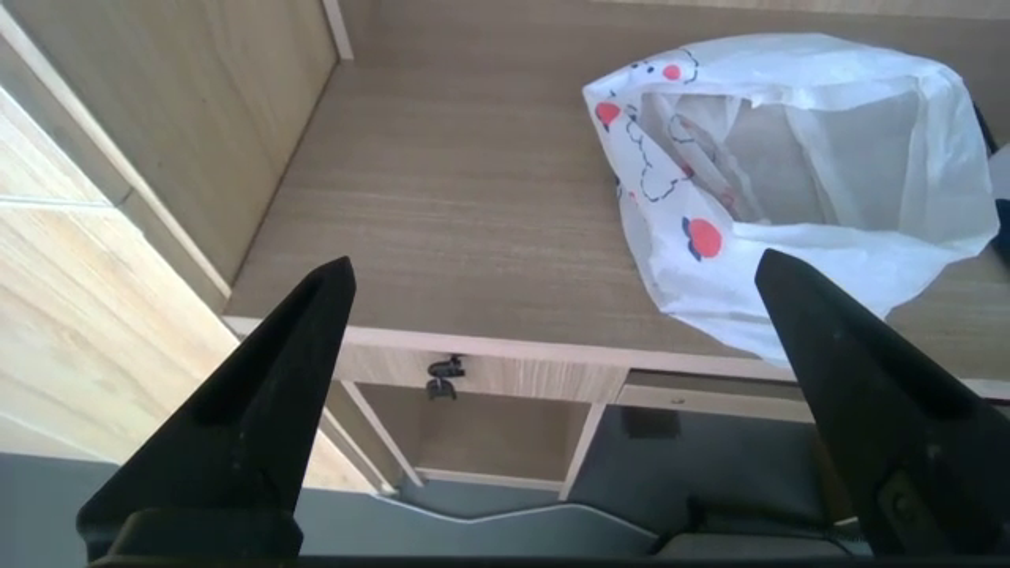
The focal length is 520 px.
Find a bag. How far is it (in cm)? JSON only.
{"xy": [791, 174], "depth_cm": 45.4}
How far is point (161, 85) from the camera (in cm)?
31.2
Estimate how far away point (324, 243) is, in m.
0.42
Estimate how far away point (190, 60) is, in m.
0.34
